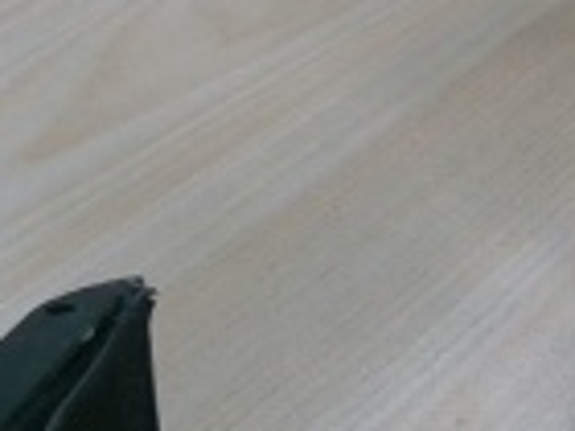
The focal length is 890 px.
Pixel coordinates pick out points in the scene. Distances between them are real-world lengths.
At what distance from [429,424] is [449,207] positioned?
5.1 cm

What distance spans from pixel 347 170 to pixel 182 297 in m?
0.046

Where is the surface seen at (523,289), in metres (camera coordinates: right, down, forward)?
(0.047, 0.014, 0.170)

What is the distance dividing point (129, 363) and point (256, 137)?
0.396 ft

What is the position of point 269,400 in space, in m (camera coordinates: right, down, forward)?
(-0.003, 0.033, 0.161)

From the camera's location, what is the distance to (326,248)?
0.599 ft

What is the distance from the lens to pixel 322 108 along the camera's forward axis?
211 millimetres

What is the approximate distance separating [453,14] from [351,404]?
11.6 centimetres

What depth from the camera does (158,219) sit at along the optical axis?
0.634ft

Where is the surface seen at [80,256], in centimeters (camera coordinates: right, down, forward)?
(-4.1, 0.9, 18.8)

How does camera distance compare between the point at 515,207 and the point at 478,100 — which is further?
the point at 478,100

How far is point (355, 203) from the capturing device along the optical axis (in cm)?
19.0

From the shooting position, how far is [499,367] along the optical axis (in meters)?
0.159

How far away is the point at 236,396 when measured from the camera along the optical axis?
162 millimetres

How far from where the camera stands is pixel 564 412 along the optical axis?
0.152 metres

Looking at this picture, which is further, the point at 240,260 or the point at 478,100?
the point at 478,100

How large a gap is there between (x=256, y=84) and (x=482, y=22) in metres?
0.060

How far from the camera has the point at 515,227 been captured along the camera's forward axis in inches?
7.12

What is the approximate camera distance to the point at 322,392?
16.0 cm

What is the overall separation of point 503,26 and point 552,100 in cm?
3.0
